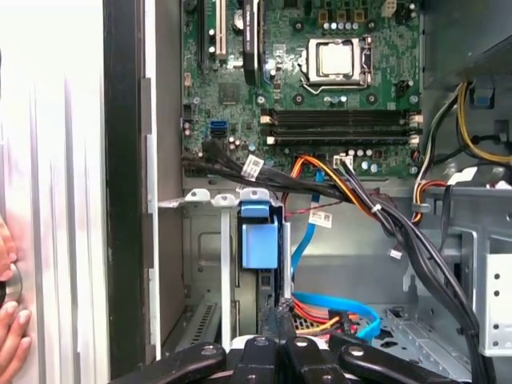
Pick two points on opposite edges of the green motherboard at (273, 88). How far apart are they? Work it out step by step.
Physical size ≈ 24.3 cm
Endpoints: (183, 88), (420, 88)
Size in pixels = 420 − 183 = 237 px
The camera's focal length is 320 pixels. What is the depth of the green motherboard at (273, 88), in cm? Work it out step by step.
Distance = focal length × physical size ÷ size in pixels = 320 × 24.3 ÷ 237 = 32.8 cm
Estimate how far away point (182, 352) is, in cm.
10.2
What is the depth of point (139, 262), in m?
0.175
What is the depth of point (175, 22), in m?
0.312
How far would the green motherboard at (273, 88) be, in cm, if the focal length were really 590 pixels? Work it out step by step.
Distance = focal length × physical size ÷ size in pixels = 590 × 24.3 ÷ 237 = 60.5 cm
